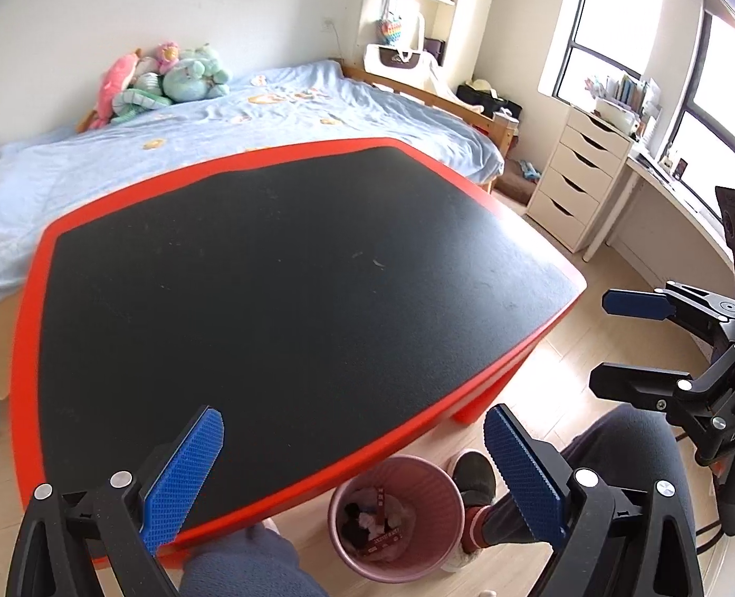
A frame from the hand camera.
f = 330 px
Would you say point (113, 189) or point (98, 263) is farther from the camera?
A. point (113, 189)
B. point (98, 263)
A
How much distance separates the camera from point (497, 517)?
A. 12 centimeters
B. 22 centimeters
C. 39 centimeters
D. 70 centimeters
C
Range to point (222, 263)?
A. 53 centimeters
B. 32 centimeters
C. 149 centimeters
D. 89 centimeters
B
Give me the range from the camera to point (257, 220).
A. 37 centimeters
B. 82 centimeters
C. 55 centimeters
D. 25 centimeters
A
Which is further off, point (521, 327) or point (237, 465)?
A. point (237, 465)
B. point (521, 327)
B
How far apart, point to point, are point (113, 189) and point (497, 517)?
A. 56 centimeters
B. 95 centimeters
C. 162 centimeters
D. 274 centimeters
B
